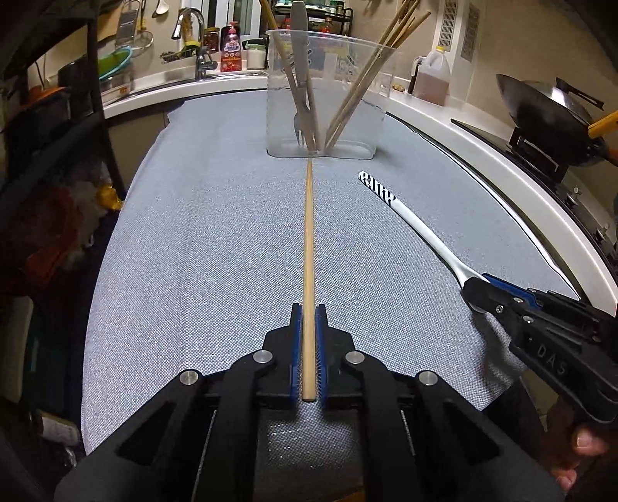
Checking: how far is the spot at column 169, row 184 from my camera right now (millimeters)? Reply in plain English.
The distance between the lens and the spot at column 169, row 184 is 212 millimeters.

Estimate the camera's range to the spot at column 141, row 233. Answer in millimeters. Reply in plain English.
In camera coordinates, the spot at column 141, row 233 has a depth of 159 millimeters.

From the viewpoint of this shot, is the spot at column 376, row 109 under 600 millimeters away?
yes

